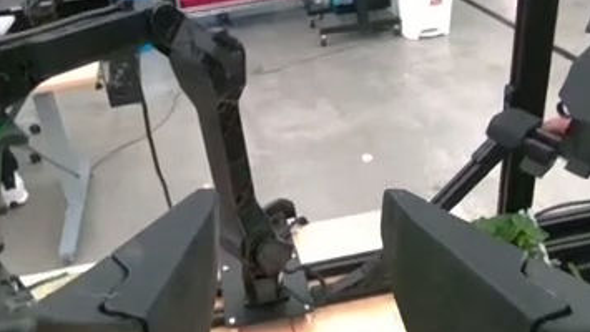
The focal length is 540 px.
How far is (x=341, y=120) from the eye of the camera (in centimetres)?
314.9

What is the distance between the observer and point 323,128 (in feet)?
10.077

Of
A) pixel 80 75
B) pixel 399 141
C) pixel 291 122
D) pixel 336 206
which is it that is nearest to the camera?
pixel 80 75

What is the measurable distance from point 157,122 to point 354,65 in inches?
56.88

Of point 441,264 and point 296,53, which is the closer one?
point 441,264

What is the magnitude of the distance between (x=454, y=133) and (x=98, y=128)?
81.68 inches

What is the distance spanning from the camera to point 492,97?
10.596ft

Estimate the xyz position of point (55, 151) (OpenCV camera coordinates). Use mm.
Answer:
(-1164, -68, 2529)

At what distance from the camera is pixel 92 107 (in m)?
3.493

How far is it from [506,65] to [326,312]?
321.0cm

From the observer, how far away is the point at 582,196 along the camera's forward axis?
243.9cm

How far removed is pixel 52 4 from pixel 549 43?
225.7cm

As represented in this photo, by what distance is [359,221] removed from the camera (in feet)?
3.112

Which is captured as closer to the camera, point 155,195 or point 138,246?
point 138,246

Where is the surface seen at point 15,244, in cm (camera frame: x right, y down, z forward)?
(-123.7, 35.0, 231.6)

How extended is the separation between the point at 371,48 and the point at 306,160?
62.09 inches

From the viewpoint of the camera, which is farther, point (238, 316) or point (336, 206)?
point (336, 206)

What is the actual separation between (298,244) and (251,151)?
2.048m

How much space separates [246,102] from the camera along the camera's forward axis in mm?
3449

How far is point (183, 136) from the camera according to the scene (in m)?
3.091

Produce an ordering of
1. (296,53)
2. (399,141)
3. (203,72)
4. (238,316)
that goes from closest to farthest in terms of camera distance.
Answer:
(203,72) → (238,316) → (399,141) → (296,53)

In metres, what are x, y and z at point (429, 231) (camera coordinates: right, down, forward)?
(0.020, 0.010, 0.085)

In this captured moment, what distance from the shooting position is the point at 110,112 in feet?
11.252
